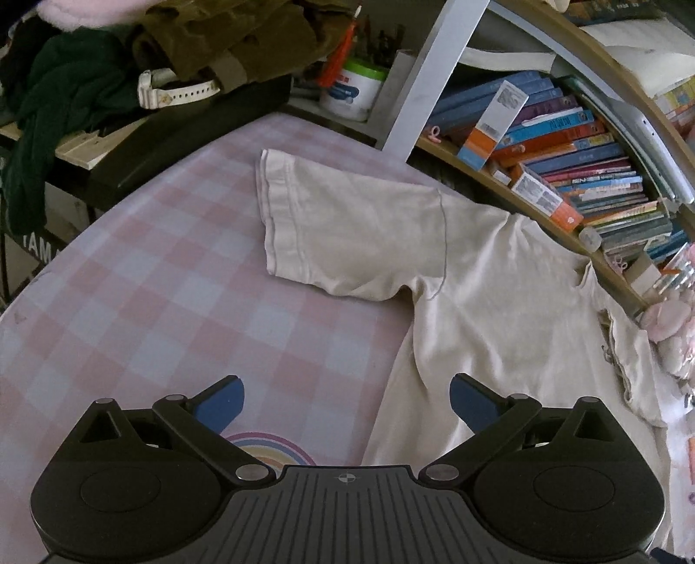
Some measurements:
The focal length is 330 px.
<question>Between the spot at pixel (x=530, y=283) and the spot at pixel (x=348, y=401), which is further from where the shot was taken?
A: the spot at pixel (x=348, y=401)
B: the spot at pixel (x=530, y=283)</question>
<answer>B: the spot at pixel (x=530, y=283)</answer>
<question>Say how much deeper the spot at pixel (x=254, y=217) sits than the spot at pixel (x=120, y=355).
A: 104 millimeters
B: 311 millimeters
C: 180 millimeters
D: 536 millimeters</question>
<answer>A: 104 millimeters</answer>
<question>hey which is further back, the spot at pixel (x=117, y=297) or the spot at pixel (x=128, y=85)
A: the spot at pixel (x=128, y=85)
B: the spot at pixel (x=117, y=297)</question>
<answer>A: the spot at pixel (x=128, y=85)</answer>
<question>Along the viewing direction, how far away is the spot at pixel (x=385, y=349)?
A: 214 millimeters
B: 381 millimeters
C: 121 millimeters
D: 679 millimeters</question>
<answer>A: 214 millimeters</answer>
